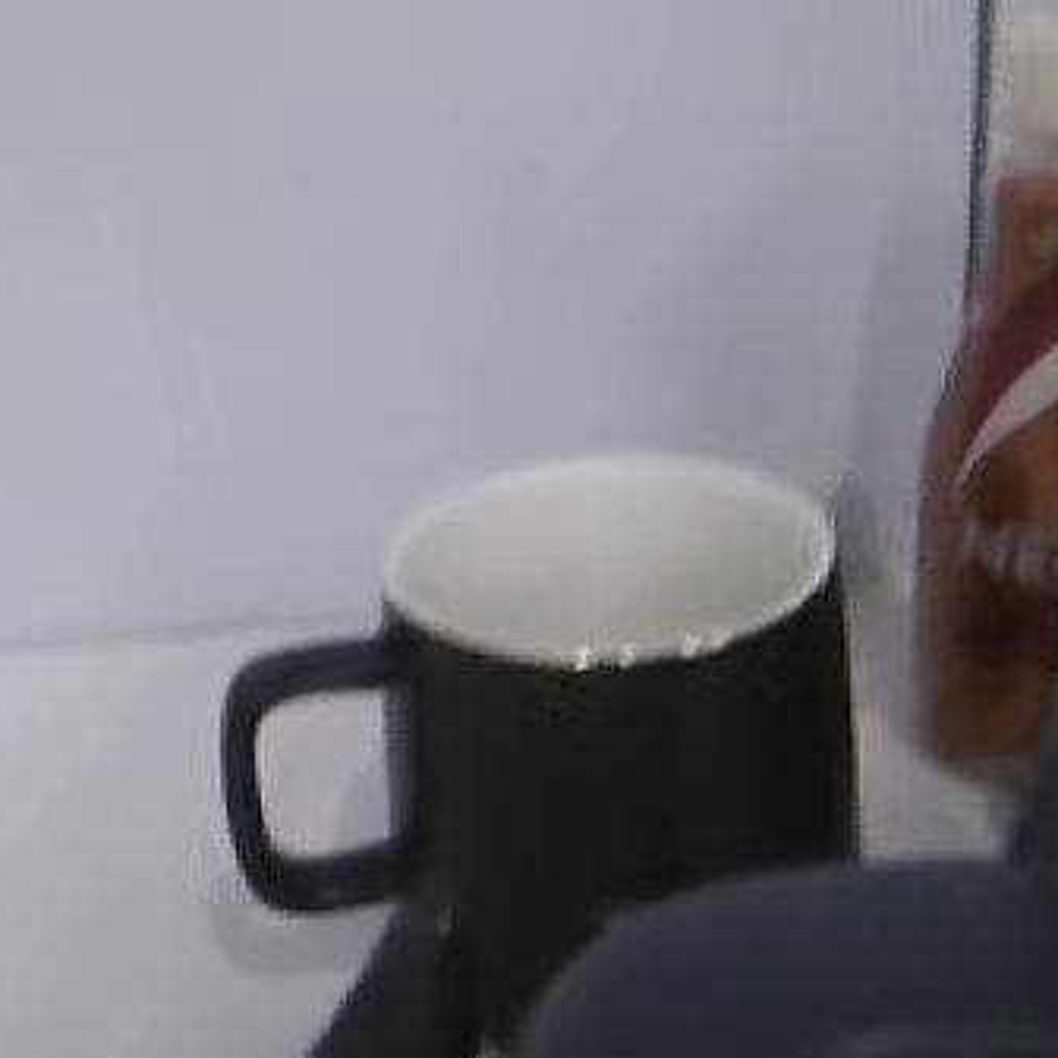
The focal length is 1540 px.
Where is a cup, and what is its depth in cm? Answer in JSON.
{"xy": [606, 659], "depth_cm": 23.6}
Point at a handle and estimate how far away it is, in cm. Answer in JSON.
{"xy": [754, 1015], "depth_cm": 7.2}
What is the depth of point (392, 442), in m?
0.410
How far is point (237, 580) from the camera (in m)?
0.426
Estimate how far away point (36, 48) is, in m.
0.362
